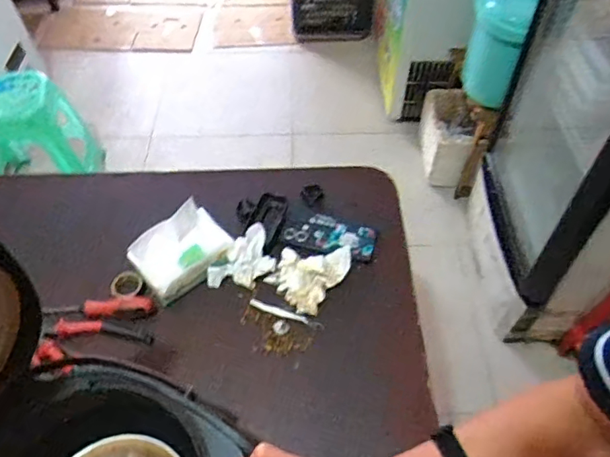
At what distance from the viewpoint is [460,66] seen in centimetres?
182.5

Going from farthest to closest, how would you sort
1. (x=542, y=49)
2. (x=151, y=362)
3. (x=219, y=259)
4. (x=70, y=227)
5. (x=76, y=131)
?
1. (x=76, y=131)
2. (x=542, y=49)
3. (x=70, y=227)
4. (x=219, y=259)
5. (x=151, y=362)

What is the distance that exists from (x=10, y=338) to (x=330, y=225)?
0.509 metres

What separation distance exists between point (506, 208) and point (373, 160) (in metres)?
0.609

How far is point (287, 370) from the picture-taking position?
72.6cm

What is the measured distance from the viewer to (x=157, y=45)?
8.006ft

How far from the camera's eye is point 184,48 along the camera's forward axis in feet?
7.951

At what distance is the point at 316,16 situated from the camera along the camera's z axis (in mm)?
2387

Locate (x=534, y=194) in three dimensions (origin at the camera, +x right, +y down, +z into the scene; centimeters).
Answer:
(70.9, -10.5, 148.9)

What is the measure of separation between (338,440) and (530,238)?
1125 millimetres

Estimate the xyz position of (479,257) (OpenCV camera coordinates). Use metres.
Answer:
(0.643, 0.106, 1.786)

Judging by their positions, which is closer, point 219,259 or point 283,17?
point 219,259

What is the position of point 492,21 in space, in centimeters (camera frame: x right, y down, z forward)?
(58.1, -64.2, 151.2)

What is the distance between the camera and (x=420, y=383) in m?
0.705

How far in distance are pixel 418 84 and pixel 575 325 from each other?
108.2 centimetres

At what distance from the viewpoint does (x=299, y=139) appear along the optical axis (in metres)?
2.007

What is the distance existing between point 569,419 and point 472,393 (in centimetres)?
136.7

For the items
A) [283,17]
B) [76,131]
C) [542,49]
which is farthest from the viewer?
[283,17]

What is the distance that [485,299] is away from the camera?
5.813ft

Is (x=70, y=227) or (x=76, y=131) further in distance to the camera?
(x=76, y=131)

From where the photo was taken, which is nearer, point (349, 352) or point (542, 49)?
point (349, 352)

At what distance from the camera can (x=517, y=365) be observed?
5.636 feet

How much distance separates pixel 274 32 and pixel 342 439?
2249 mm
